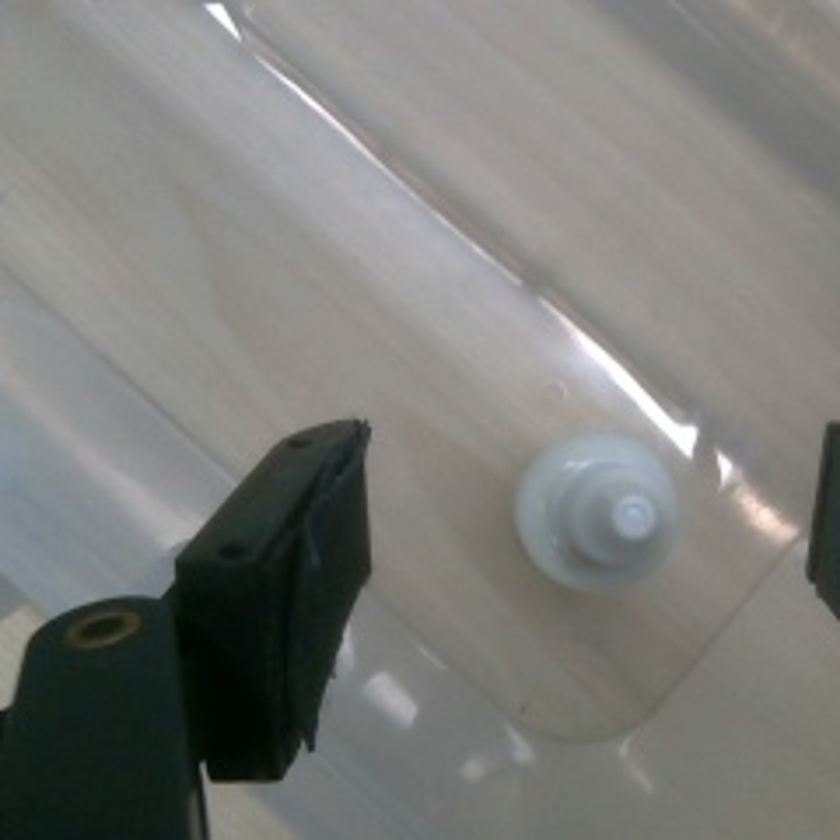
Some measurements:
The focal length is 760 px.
> Estimate the small white knob-like cap at (596,498)'s real width, not how big it looks in the image. Give it in cm.
4.1
